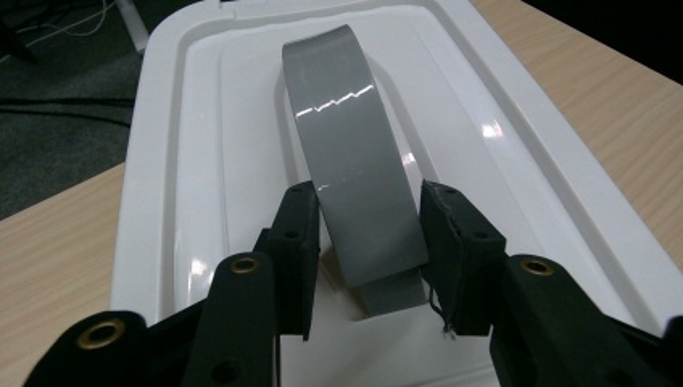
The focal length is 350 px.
Operator: Which one is more in the foreground, the surface at column 606, row 157 or the surface at column 47, row 145?
[1] the surface at column 606, row 157
[2] the surface at column 47, row 145
Robot: 1
Operator: From where this photo was taken, how far away is the surface at column 74, row 115?
[1] 1251 mm
[2] 301 mm
[3] 613 mm
Robot: 1
Operator: Estimate how far from the lens the surface at column 105, row 236 is.
[1] 433 mm
[2] 698 mm
[3] 269 mm
Robot: 3
